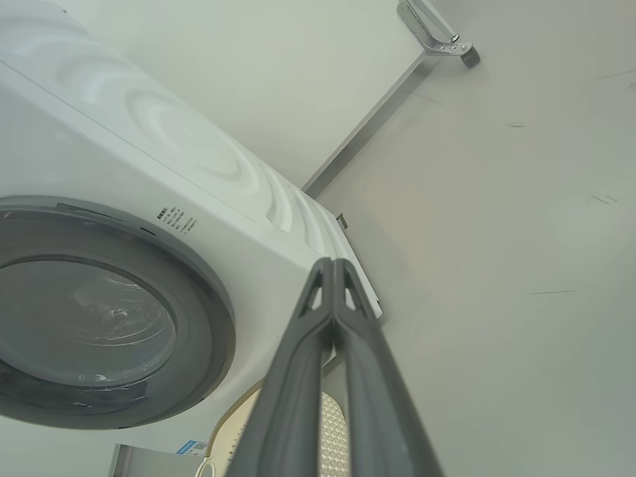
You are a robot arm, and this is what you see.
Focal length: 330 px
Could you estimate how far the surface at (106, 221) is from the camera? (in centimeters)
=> It's about 40 centimeters away.
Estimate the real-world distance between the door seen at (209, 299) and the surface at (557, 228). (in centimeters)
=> Roughly 53 centimeters in a straight line.
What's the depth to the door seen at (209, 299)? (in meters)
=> 0.47 meters.
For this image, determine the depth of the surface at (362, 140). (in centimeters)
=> The camera is 115 centimeters from the surface at (362, 140).
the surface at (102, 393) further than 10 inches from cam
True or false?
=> True
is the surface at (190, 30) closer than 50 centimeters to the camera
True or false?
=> False
